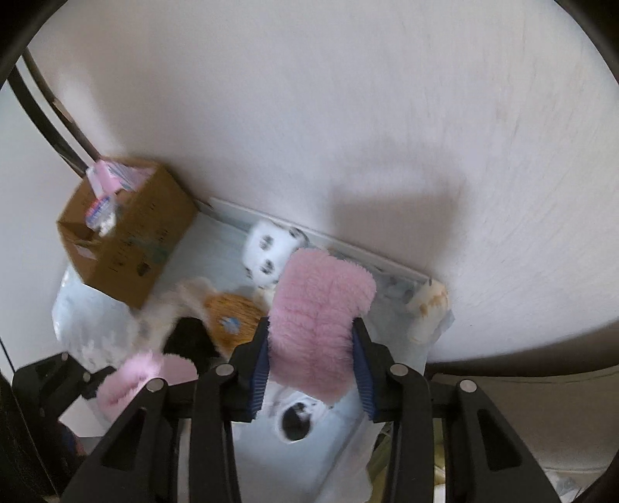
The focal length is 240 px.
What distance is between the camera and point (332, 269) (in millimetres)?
132

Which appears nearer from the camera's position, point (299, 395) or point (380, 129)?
point (380, 129)

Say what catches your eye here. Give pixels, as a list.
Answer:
- cream plush paw [428,310]

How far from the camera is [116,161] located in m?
0.31

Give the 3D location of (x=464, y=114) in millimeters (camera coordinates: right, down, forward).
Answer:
(68, -63, 72)

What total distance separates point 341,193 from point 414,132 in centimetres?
7.7

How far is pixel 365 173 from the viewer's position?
14.0 cm

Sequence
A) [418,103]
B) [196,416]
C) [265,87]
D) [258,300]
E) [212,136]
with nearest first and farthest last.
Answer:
[196,416]
[418,103]
[265,87]
[212,136]
[258,300]

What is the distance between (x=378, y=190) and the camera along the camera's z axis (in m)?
0.15

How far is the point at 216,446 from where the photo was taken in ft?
0.14

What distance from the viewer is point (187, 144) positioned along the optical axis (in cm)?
19.8

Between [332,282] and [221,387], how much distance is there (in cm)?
7.9

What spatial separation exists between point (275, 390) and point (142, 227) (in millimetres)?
252

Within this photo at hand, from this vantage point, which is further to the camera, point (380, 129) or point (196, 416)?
point (380, 129)

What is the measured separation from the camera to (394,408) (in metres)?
0.06

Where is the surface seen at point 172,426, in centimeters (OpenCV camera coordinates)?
(-4.3, 5.3, 5.3)

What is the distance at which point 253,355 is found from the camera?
8.4cm

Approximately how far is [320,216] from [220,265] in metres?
0.15
